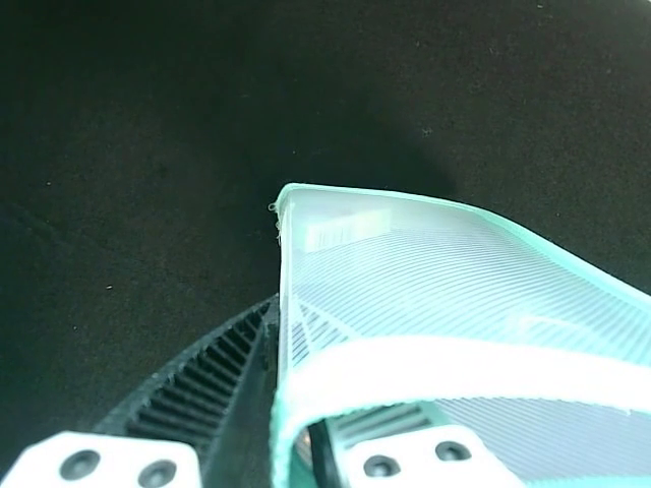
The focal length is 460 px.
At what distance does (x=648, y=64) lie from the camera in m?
0.229

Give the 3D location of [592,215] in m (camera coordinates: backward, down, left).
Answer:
(-0.242, -0.012, -0.144)

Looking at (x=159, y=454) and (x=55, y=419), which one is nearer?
(x=159, y=454)

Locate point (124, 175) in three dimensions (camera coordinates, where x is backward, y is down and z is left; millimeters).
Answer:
(-214, -29, 88)

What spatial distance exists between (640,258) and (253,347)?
0.773ft

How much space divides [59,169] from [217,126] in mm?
74

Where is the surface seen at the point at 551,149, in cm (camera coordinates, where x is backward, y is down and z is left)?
(-23.3, -4.4, -11.8)

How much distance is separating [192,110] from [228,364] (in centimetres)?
14.2

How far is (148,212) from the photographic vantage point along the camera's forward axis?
21.9cm

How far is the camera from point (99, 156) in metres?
0.211

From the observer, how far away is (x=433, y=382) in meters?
0.084

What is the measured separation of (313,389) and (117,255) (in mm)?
165

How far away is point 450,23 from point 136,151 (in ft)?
0.513

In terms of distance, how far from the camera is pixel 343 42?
8.36 inches

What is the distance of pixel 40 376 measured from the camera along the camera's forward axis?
0.754ft

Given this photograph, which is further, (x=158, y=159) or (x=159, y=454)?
(x=158, y=159)

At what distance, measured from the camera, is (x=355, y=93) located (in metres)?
0.217

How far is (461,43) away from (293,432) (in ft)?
0.644

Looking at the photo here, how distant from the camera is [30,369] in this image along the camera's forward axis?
0.750 ft

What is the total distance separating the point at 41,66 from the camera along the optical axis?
0.661ft

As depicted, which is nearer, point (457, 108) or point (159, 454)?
point (159, 454)
